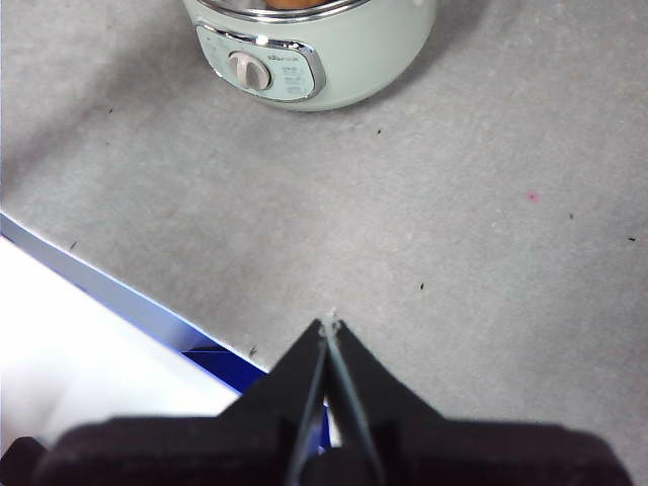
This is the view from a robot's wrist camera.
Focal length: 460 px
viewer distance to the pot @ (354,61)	40 centimetres
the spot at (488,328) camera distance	39 centimetres
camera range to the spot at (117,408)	41 centimetres
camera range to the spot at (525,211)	42 centimetres
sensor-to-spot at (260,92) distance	42 centimetres
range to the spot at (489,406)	37 centimetres
